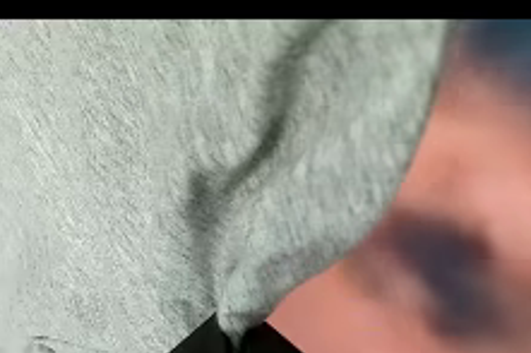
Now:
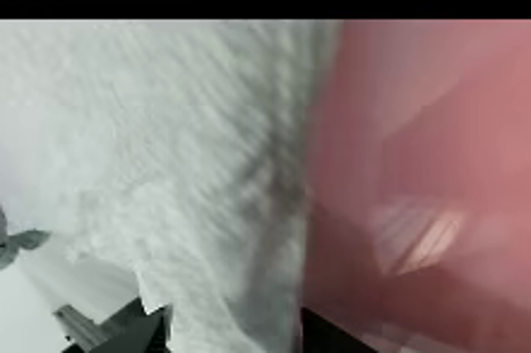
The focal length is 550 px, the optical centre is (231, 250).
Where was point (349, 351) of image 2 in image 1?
on the gripper
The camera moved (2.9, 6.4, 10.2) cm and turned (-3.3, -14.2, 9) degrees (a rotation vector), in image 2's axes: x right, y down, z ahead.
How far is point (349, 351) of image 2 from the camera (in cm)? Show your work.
Same point in image 1: it moves with the camera, so can't triangulate
Depth ≈ 16.0 cm
